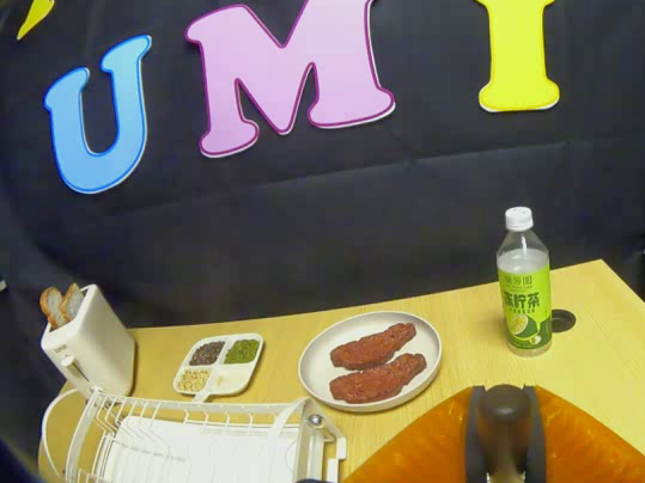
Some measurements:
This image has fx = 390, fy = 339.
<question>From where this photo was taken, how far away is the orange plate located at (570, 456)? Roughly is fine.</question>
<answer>About 74 millimeters.</answer>
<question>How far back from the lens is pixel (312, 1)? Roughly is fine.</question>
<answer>About 565 millimeters.</answer>
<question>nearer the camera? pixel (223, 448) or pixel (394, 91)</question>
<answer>Pixel (223, 448).</answer>
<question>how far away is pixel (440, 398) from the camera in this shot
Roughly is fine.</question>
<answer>About 412 millimeters.</answer>
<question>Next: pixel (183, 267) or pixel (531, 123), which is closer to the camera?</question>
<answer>Pixel (531, 123).</answer>
